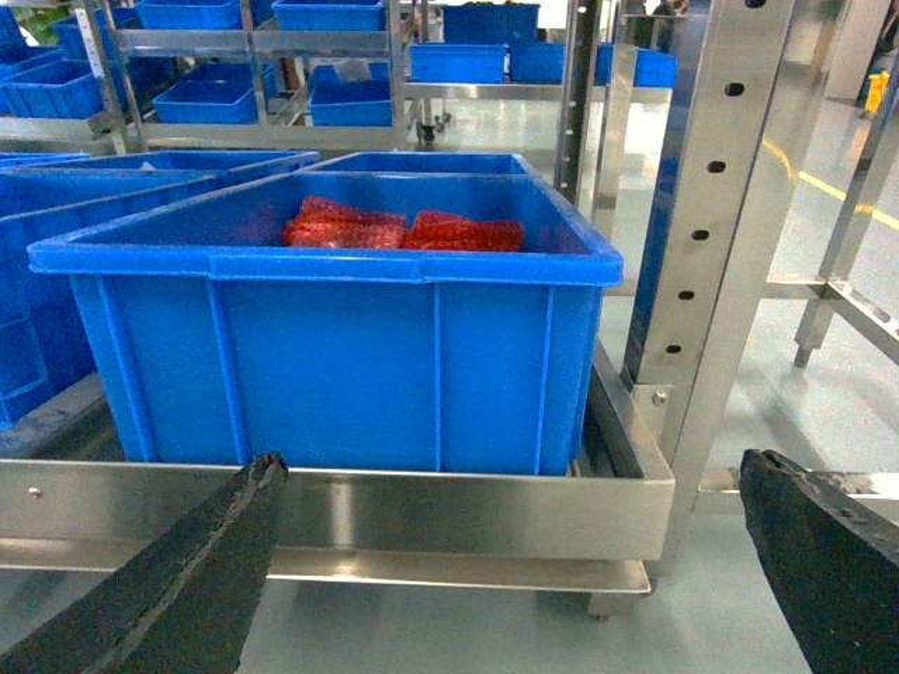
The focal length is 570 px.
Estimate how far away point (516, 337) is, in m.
0.339
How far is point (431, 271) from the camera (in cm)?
31.5
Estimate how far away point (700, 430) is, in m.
0.539
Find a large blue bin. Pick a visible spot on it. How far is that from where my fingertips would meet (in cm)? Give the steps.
Where the fingertips would meet: at (509, 475), depth ~ 10.1 cm
Large blue bin: at (239, 344), depth ~ 34.8 cm
Ahead = object depth - fingertip depth = 34.8 - 10.1 = 24.7 cm
Right of the fingertips ~ -14.5 cm
Down from the fingertips ~ -2.5 cm
Distance = sqrt(ahead**2 + right**2 + down**2) = sqrt(24.7**2 + (-14.5)**2 + (-2.5)**2) = 28.8 cm
